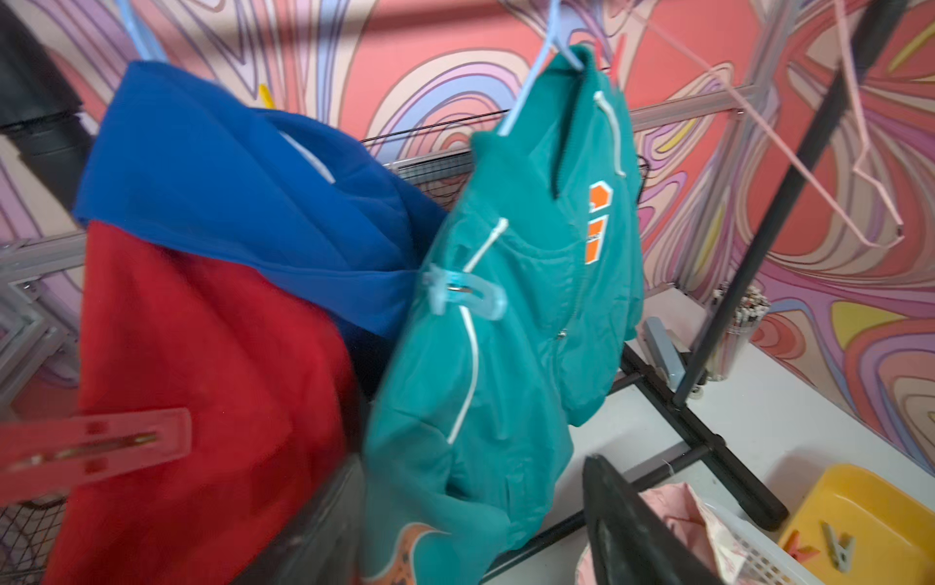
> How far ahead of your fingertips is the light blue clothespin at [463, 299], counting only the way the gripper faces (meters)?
0.069 m from the fingertips.
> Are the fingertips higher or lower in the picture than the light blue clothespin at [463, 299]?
The fingertips are lower in the picture.
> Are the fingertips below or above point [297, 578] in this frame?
The fingertips appear above point [297, 578] in the frame.
